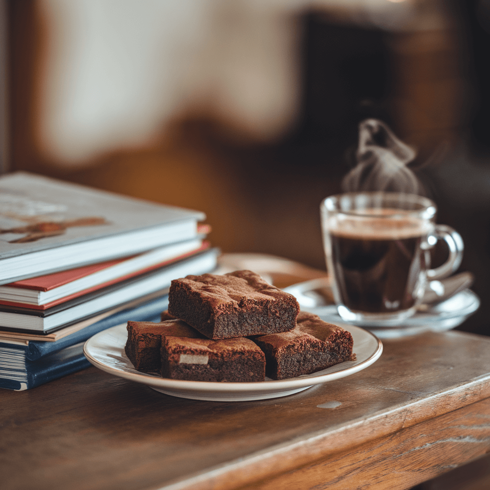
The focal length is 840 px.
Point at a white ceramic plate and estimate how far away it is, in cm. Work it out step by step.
Position in the image: (122, 367)
Edge pixels: (85, 355), (370, 365)
Span in the image = √((370 - 85)² + (365 - 355)²) = 285 px
Actual span ≈ 15.9 cm
Distance from the camera = focal length · actual span / span in the image = 840 · 15.9 / 285 = 46.9 cm
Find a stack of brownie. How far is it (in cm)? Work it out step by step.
Position in the image: (235, 333)
Edge pixels: (128, 331), (350, 337)
Span in the image = √((350 - 128)² + (337 - 331)²) = 222 px
Actual span ≈ 12.5 cm
Distance from the camera = focal length · actual span / span in the image = 840 · 12.5 / 222 = 47.3 cm
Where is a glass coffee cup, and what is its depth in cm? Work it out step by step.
Position in the image: (383, 252)
Edge pixels: (371, 323), (393, 193)
Span in the image = √((393 - 371)² + (323 - 193)²) = 132 px
Actual span ≈ 10.2 cm
Distance from the camera = focal length · actual span / span in the image = 840 · 10.2 / 132 = 64.9 cm
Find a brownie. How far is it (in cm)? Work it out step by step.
Position in the image: (232, 305)
Edge pixels: (168, 298), (298, 311)
Span in the image = √((298 - 168)² + (311 - 298)²) = 131 px
Actual span ≈ 7.5 cm
Distance from the camera = focal length · actual span / span in the image = 840 · 7.5 / 131 = 48.1 cm
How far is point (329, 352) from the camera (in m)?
0.482
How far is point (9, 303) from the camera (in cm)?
50.7
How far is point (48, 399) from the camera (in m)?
0.488
